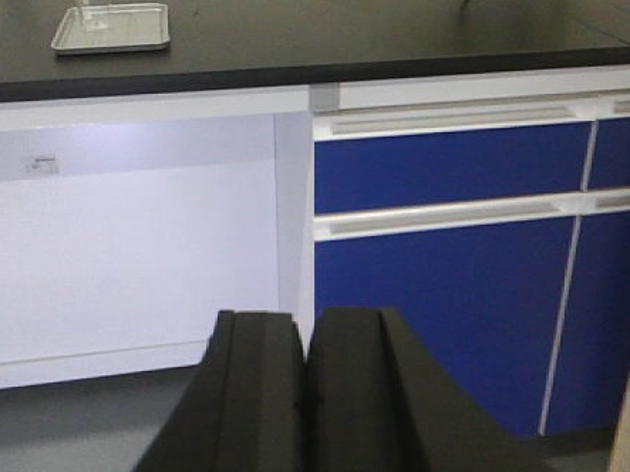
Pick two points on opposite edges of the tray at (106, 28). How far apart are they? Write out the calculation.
True size ≈ 14.9 cm
Edges: (58, 32), (167, 25)
Apparent size = √((167 − 58)² + (32 − 25)²) = 109 px
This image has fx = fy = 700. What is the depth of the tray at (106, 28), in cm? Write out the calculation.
Distance = focal length × true size / apparent size = 700 × 14.9 / 109 = 95.7 cm
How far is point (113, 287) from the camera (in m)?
1.37
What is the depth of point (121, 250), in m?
1.34
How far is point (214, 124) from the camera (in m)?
1.26
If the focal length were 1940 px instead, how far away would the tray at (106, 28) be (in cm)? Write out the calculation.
Distance = focal length × true size / apparent size = 1940 × 14.9 / 109 = 265.2 cm
